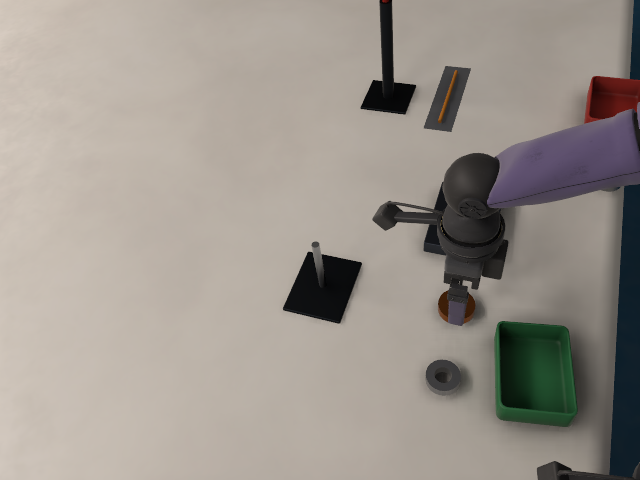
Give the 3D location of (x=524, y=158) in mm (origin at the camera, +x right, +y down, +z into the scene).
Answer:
(182, -72, 532)

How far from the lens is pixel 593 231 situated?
2.663ft

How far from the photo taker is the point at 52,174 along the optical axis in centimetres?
101.5

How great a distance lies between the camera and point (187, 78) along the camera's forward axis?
115.1 cm

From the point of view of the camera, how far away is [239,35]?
1.23 meters

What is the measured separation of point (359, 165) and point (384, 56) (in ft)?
0.62

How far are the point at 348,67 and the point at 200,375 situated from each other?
64.9 centimetres

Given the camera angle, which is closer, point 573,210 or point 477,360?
point 477,360

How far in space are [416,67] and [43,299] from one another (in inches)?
28.97

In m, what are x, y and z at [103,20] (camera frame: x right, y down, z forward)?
(-0.482, -0.489, 1.332)

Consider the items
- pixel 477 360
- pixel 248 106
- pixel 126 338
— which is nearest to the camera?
pixel 477 360

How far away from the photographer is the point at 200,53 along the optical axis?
1202 millimetres

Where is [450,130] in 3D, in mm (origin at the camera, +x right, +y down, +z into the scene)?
(212, -178, 973)

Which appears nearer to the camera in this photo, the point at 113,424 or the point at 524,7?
the point at 113,424

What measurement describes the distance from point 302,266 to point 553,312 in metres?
0.33

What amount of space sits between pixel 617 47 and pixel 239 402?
0.89m

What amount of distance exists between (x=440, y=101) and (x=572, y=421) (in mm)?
581

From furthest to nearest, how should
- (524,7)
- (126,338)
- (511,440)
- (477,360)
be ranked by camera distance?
1. (524,7)
2. (126,338)
3. (477,360)
4. (511,440)

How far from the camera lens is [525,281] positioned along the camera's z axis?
77.3 cm

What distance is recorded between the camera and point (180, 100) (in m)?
1.11

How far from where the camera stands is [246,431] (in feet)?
2.25

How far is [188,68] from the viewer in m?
1.17

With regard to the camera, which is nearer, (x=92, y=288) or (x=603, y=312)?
(x=603, y=312)
